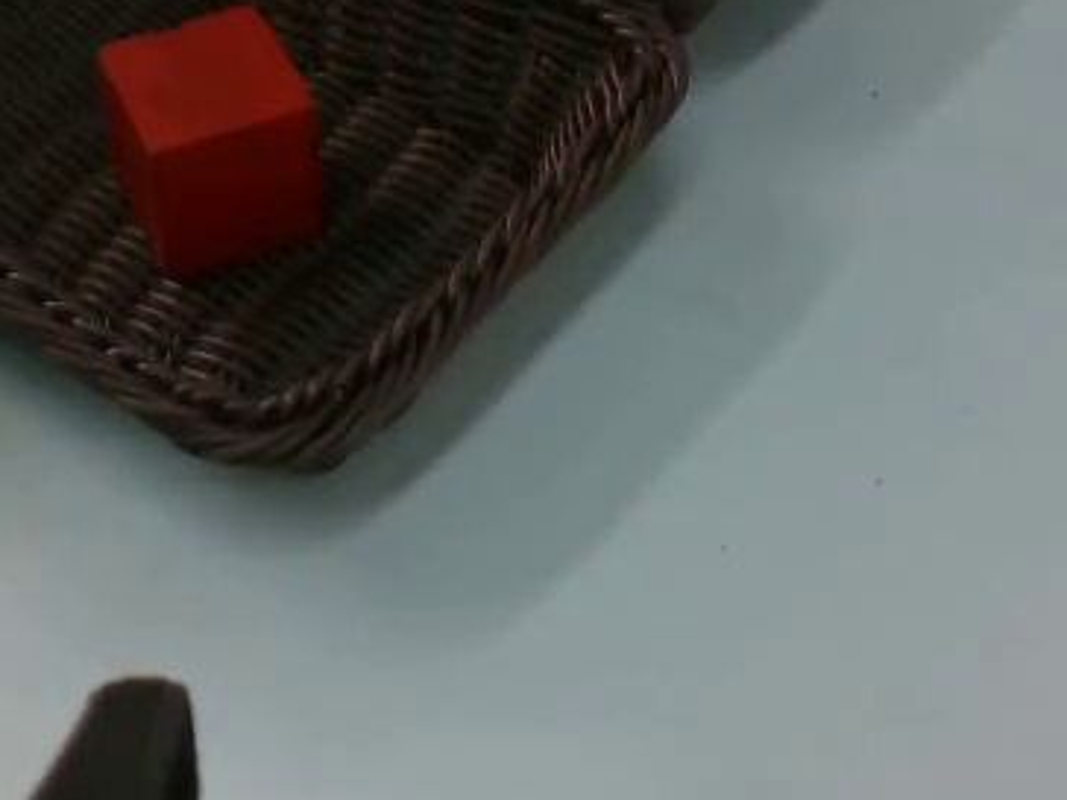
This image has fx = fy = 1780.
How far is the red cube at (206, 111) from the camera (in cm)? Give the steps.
Physical size ≈ 6.7 cm
Opposite edges: (180, 28), (252, 254)
Apparent size = √((252 - 180)² + (254 - 28)²) = 237 px
Depth = focal length × physical size / apparent size = 1780 × 6.7 / 237 = 50.3 cm
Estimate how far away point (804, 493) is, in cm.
46.5
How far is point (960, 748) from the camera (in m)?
0.416
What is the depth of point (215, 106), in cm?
48.2
